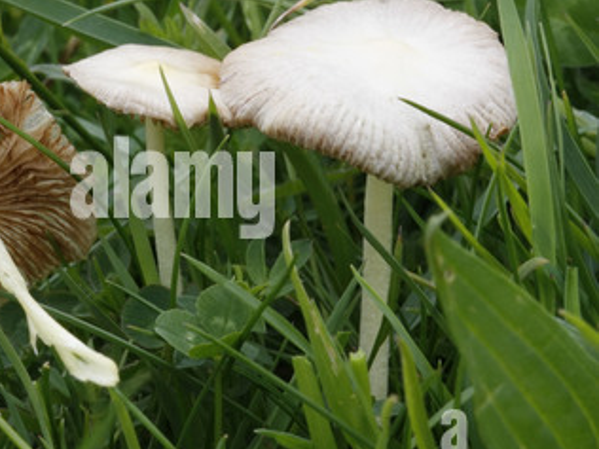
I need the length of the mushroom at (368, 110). 6.1 centimetres
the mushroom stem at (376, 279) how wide 0.4 centimetres
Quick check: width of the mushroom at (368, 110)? 4.3 centimetres
